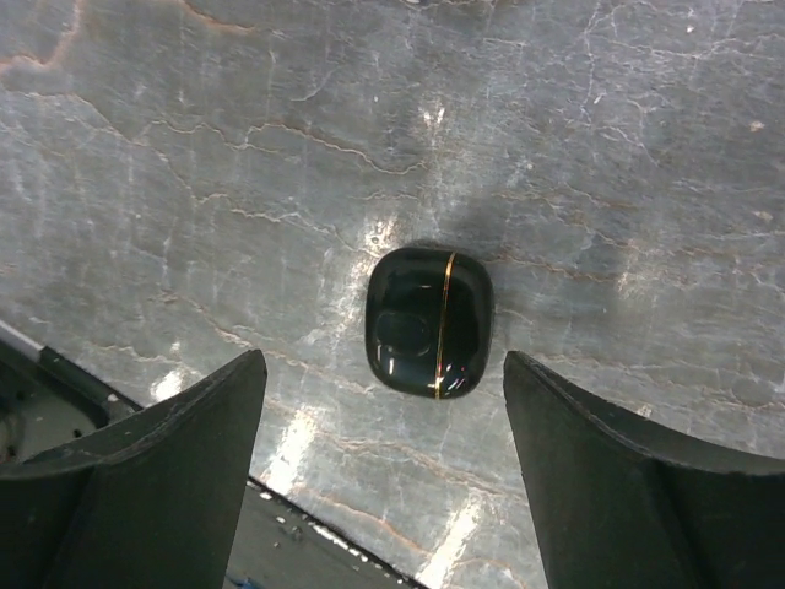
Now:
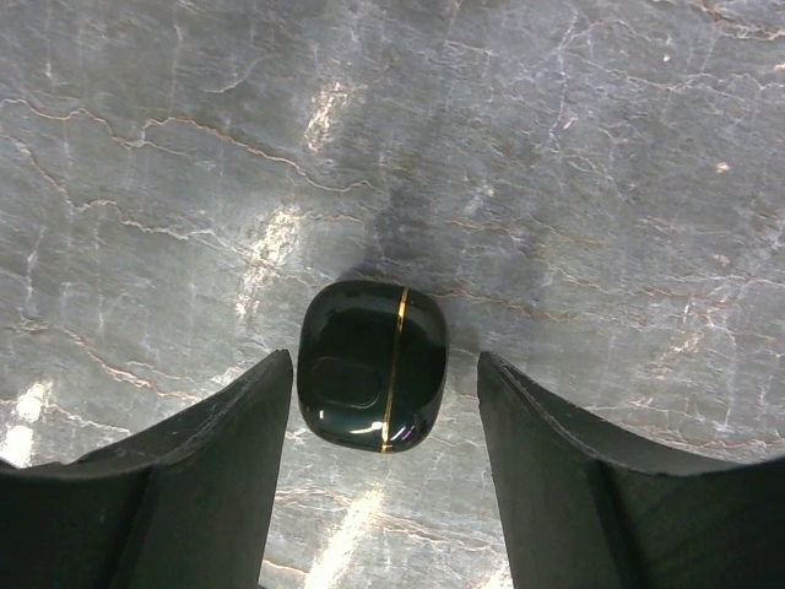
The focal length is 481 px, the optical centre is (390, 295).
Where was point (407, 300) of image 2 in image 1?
[454, 260]
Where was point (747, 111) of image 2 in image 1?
[778, 69]
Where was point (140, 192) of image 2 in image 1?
[244, 185]
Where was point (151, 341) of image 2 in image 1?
[252, 308]
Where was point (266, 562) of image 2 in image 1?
[344, 507]
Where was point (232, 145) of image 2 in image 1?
[313, 142]
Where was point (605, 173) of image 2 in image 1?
[636, 141]
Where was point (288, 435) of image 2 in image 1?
[360, 390]
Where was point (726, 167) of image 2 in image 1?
[761, 125]
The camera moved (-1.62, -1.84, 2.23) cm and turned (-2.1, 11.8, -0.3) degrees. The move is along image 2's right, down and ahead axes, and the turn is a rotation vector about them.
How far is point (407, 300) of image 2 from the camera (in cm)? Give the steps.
In image 1: (454, 260)
Lens distortion: small
Corrected for the turn = (454, 260) rotated by (2.1, -11.8, 0.3) degrees = (355, 243)
Parallax in y = 243 - 300 = -57 px
Pixels from centre = 243 - 295 = -52 px
Depth = (focal length * move down - pixels from centre * move ahead) / parallax = (481 * (-1.84) - (-52) * 2.23) / (-57) = (-885.04 - (-115.96)) / (-57) = -769.08 / (-57) = 13.5 cm
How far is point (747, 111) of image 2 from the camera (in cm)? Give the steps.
In image 1: (778, 69)
Lens distortion: small
Corrected for the turn = (778, 69) rotated by (2.1, -11.8, 0.3) degrees = (642, 79)
Parallax in x = 642 - 747 = -105 px
Pixels from centre = 642 - 390 = 252 px
Depth = (focal length * move right - pixels from centre * move ahead) / parallax = (481 * (-1.62) - 252 * 2.23) / (-105) = (-779.22 - 561.96) / (-105) = -1341.18 / (-105) = 12.8 cm
